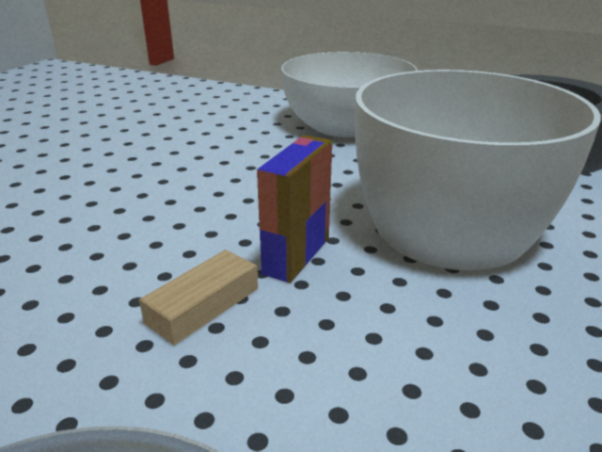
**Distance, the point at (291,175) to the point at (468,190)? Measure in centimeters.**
9

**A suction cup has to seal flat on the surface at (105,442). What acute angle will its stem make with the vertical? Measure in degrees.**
59

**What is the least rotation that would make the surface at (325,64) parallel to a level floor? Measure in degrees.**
85

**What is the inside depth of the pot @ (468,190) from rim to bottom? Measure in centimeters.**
8

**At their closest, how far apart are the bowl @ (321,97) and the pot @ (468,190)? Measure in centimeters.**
7

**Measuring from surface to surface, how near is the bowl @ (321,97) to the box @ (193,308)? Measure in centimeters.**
20

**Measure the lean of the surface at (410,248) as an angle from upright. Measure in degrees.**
24

